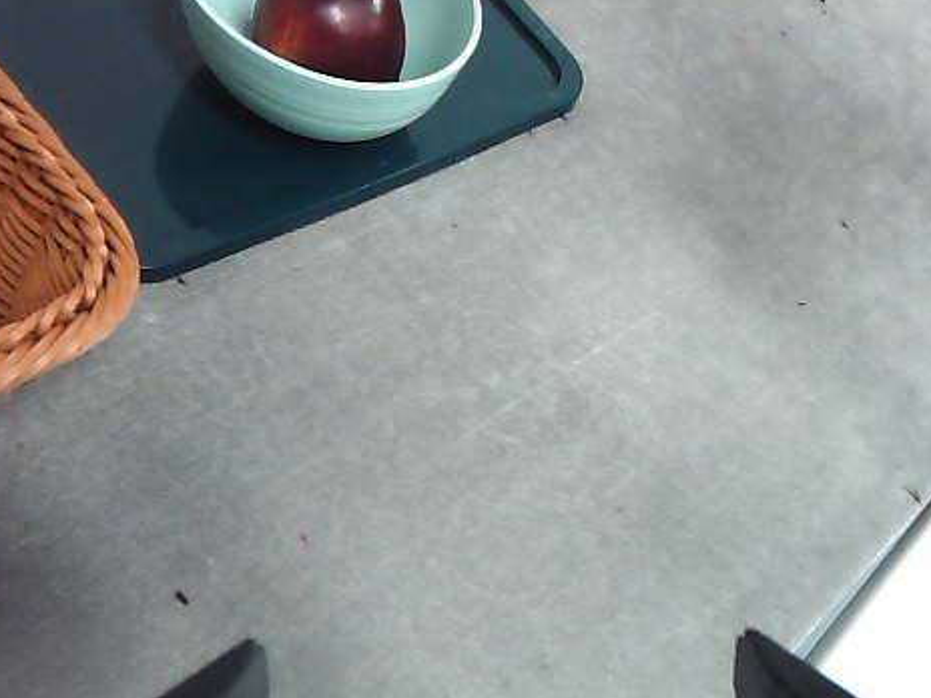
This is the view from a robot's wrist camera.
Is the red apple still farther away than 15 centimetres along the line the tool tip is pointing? Yes.
